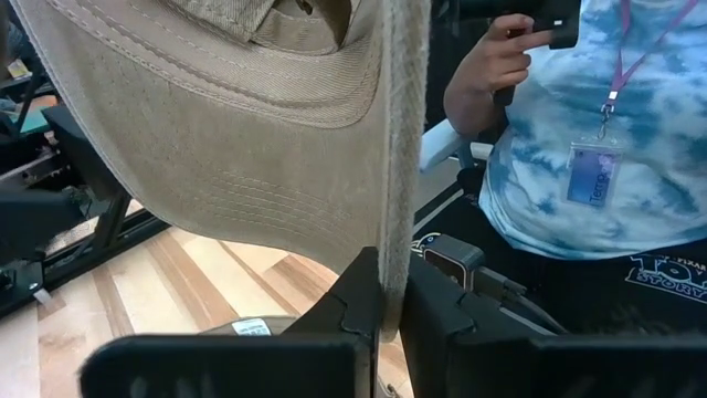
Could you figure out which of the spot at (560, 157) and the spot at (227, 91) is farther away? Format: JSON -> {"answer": "spot at (560, 157)"}
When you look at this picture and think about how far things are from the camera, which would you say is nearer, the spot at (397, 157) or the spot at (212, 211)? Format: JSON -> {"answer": "spot at (397, 157)"}
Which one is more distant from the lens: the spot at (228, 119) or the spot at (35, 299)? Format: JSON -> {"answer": "spot at (35, 299)"}
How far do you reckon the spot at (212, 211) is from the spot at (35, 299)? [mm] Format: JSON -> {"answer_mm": 499}
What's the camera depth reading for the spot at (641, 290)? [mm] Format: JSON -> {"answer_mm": 503}
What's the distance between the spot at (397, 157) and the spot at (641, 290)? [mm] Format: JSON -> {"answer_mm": 603}
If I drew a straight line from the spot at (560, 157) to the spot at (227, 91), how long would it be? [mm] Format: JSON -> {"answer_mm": 525}
